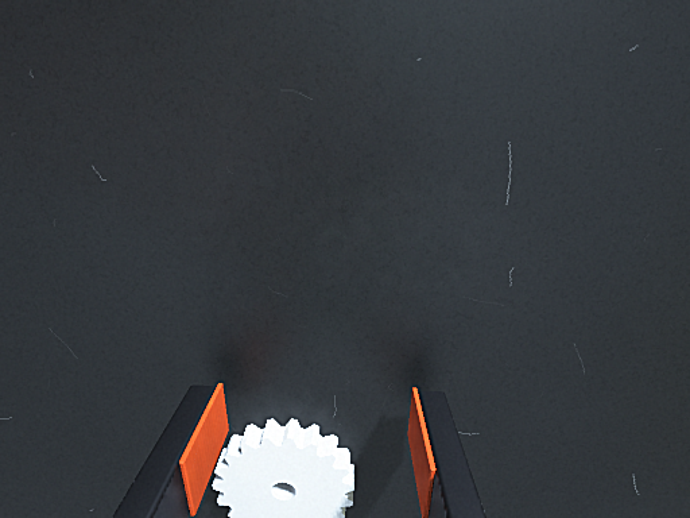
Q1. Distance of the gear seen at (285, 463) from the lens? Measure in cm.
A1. 13.7 cm

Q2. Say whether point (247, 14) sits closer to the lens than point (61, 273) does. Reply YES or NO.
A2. YES

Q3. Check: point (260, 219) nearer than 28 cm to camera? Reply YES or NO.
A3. YES

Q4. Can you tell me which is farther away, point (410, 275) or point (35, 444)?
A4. Point (35, 444)

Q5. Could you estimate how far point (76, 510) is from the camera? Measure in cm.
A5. 16.3 cm

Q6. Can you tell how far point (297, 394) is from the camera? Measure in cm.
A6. 13.7 cm

